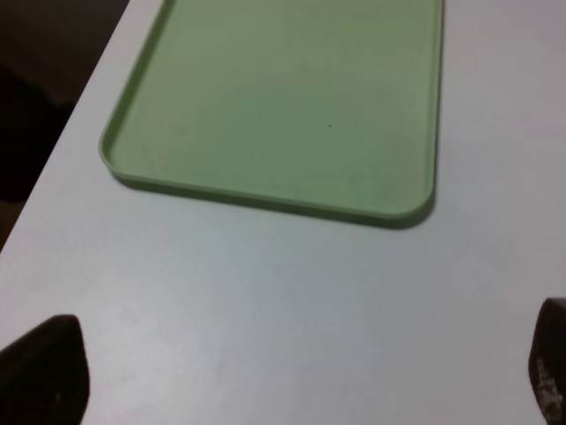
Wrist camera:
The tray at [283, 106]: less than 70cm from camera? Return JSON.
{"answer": true}
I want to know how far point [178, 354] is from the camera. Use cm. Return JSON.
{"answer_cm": 32.4}
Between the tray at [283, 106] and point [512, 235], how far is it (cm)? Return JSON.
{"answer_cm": 18.8}
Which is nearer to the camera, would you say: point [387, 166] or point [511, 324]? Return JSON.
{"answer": "point [511, 324]"}
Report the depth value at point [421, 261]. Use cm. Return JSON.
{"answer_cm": 35.0}
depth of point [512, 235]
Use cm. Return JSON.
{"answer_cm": 35.9}
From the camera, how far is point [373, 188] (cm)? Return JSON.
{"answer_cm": 37.5}
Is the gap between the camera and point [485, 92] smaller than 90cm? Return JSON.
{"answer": true}
